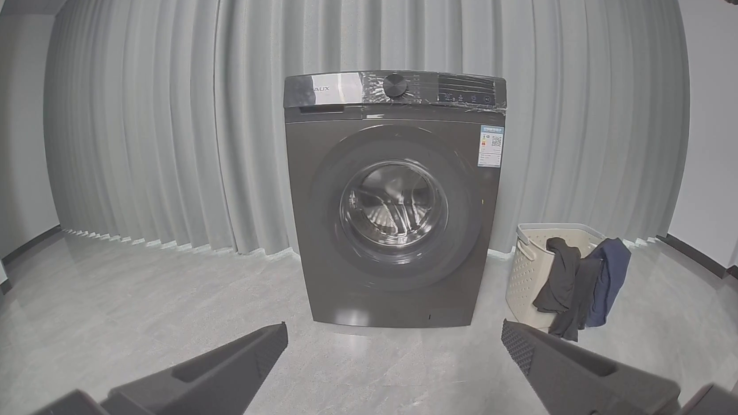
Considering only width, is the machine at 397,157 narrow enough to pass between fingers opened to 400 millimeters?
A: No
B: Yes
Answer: A
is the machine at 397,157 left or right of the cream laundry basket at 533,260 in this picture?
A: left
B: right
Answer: A
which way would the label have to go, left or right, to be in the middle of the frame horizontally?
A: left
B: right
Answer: A
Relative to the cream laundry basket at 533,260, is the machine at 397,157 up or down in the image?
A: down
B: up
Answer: B
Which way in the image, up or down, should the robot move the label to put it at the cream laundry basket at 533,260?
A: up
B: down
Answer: B
